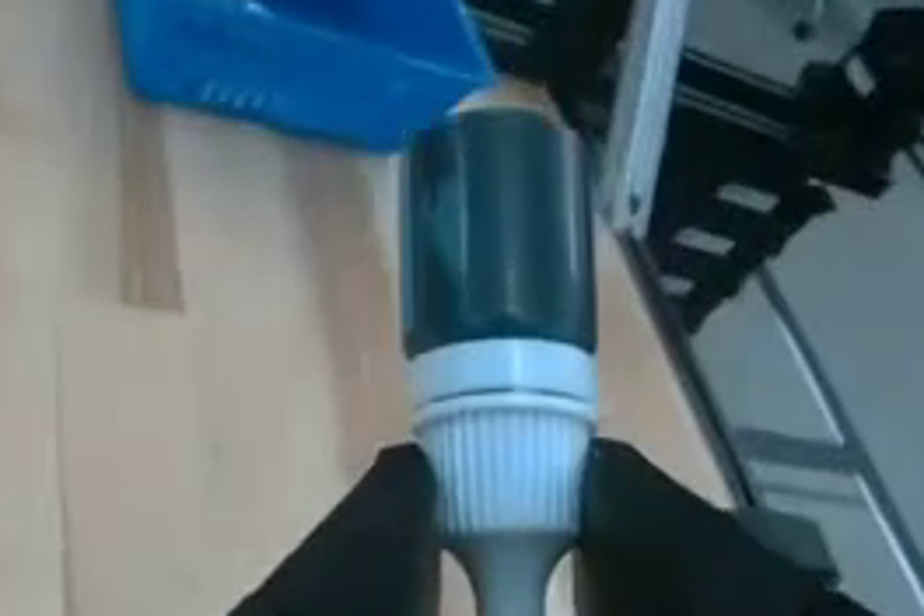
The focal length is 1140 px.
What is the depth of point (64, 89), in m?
0.432
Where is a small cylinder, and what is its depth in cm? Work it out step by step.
Location: (502, 302)
Edge pixels: (407, 360), (596, 360)
Apparent span = 596 - 407 = 189 px
Physical span ≈ 1.8 cm
Depth = focal length * physical span / apparent span = 1140 * 1.8 / 189 = 10.9 cm
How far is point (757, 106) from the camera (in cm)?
71.9
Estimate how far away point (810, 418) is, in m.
2.186
